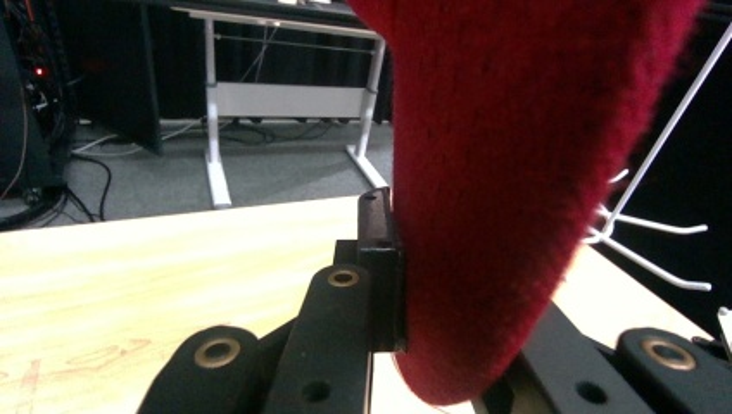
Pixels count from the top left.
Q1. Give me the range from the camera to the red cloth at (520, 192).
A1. about 1.9 inches

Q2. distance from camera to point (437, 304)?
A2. about 2.9 inches

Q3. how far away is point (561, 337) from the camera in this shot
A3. about 2.4 inches

